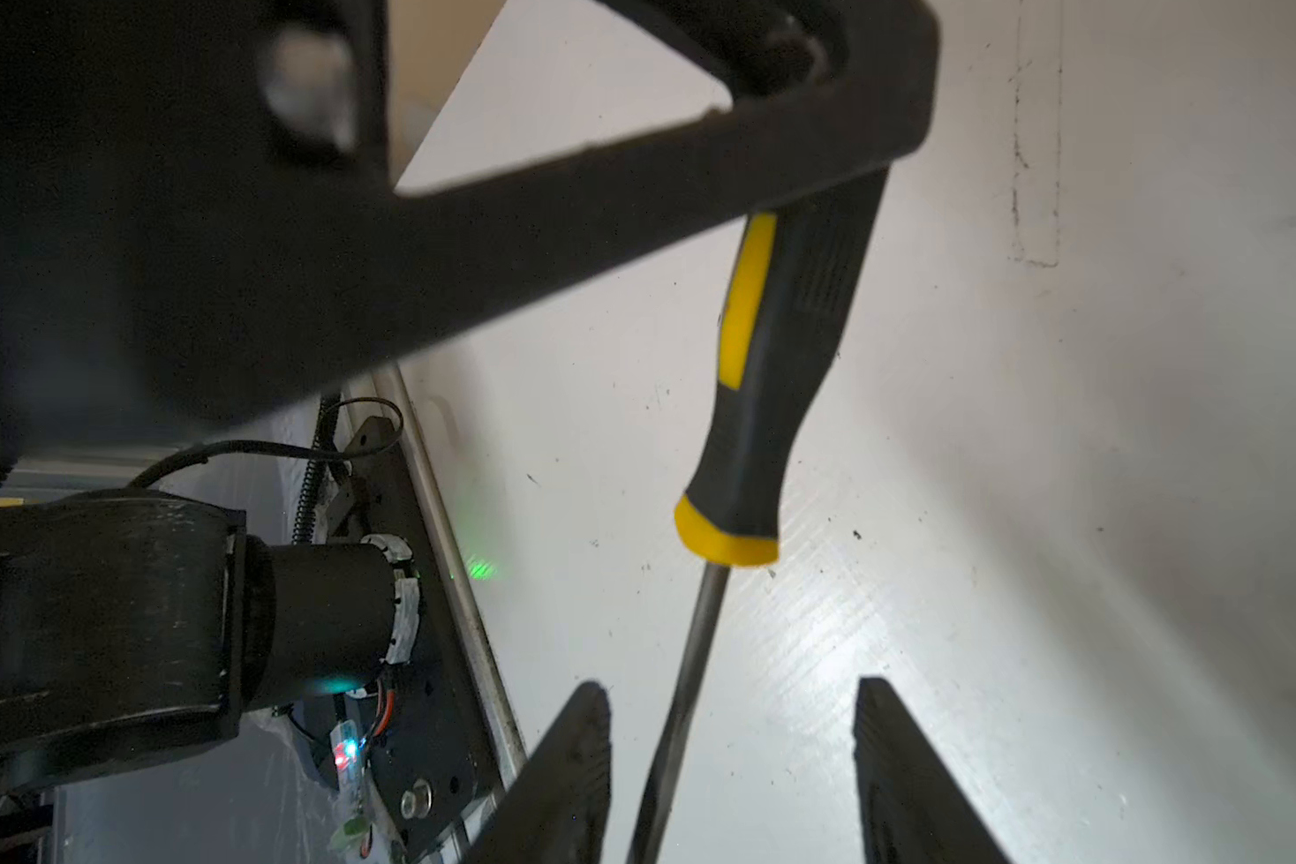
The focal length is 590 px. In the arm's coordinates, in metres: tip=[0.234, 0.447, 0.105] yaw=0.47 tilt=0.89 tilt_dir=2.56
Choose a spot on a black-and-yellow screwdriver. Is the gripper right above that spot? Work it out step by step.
Black-and-yellow screwdriver: pixel (770, 373)
Going straight down, the gripper lands at: (895, 643)
Offset right in the picture ≈ 0.023 m, ignoring height (the point only appears left of the landing spot because of the viewpoint)
Offset up in the picture ≈ 0.043 m
Picture right, in the arm's axes = (cos(yaw), sin(yaw)) = (cos(0.47), sin(0.47)) = (0.892, 0.453)
Picture up, in the arm's axes = (-sin(yaw), cos(yaw)) = (-0.453, 0.892)
Move = offset right · picture right + offset up · picture up = 0.023 · (0.892, 0.453) + 0.043 · (-0.453, 0.892) = (0.001, 0.049) m
Target = tip + move = (0.234, 0.447) + (0.001, 0.049) = (0.235, 0.496) m
Length of the move = √(0.001² + 0.049²) = 0.049 m
Lined up (within 0.02 m)? 0.049 ≥ 0.02, so no
